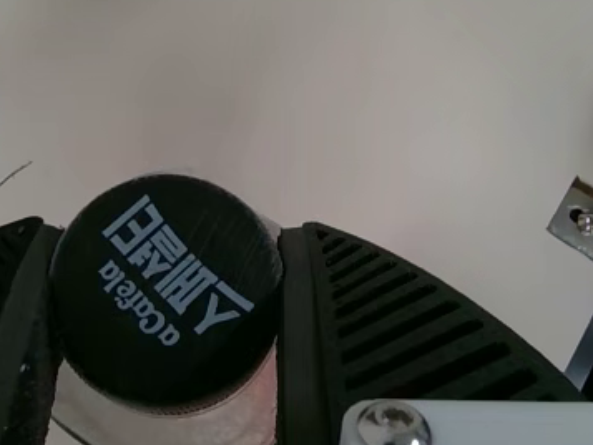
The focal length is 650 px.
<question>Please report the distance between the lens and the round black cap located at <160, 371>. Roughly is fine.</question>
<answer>approx. 4in</answer>
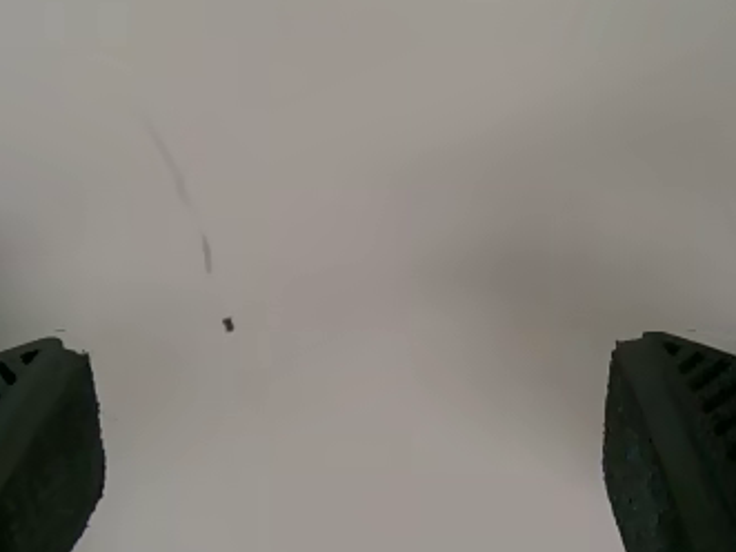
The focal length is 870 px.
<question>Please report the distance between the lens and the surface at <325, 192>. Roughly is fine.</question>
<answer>approx. 15in</answer>
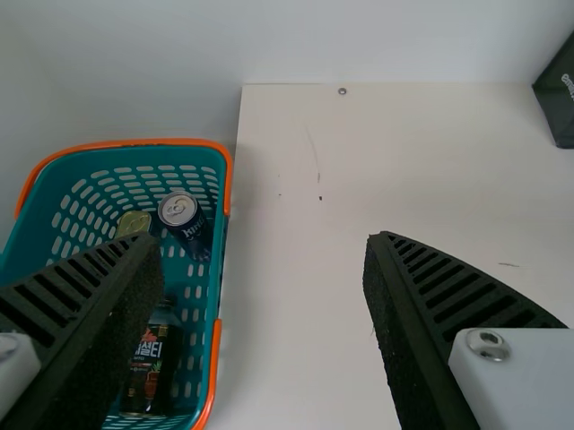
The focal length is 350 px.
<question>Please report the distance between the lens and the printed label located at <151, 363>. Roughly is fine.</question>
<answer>approx. 19in</answer>
